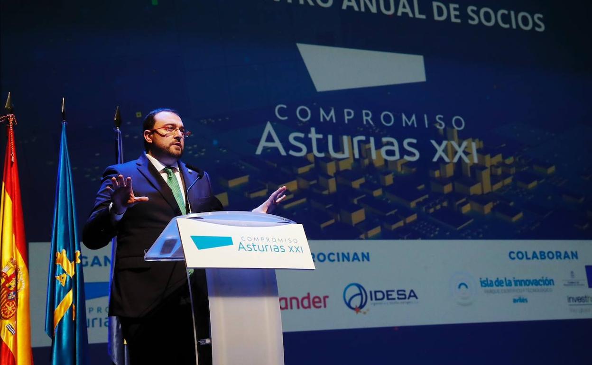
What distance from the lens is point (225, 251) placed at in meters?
1.86

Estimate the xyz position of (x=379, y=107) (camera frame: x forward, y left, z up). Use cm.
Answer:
(488, -60, 54)

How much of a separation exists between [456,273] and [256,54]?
2073 millimetres

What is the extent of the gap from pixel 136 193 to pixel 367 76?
2.95 meters

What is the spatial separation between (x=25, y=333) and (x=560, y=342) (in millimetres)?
3847

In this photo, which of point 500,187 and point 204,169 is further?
point 500,187

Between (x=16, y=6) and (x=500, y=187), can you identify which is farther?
(x=500, y=187)

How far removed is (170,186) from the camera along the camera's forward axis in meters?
2.37

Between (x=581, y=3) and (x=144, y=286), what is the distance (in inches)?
198

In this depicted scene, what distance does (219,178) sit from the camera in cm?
427

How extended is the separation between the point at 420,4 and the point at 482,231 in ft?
5.89

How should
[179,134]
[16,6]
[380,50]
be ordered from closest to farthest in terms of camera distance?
[179,134] < [16,6] < [380,50]

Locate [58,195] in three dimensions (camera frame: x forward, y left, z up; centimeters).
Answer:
(326, 114, -6)

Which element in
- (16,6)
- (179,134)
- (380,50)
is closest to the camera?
(179,134)

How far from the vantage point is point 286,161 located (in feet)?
14.8

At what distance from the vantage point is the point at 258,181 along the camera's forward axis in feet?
14.4

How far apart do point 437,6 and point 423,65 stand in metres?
0.54

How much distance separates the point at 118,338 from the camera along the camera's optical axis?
114 inches

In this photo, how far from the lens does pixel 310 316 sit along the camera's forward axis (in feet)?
14.4

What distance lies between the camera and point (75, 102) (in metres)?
4.00

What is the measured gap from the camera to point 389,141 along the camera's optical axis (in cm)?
485

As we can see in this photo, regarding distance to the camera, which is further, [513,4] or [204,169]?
[513,4]

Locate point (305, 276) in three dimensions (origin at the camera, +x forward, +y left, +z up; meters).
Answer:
(4.42, -0.06, -0.61)
